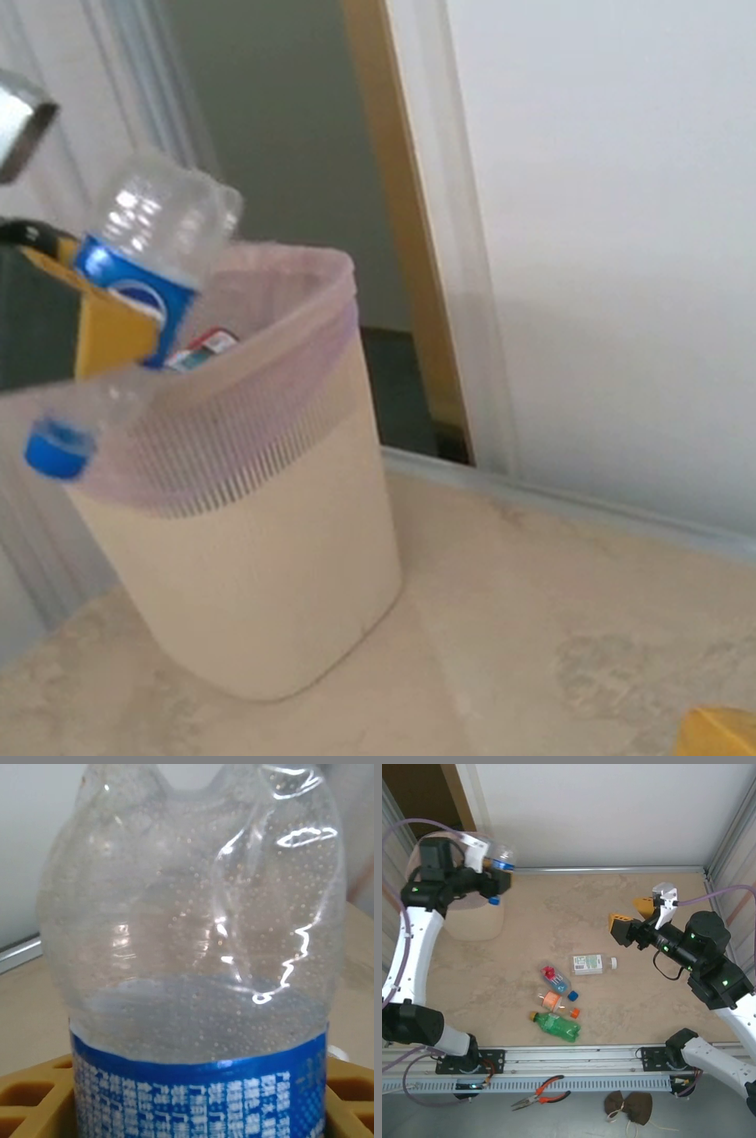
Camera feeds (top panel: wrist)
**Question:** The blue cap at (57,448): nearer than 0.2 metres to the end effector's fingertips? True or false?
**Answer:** false

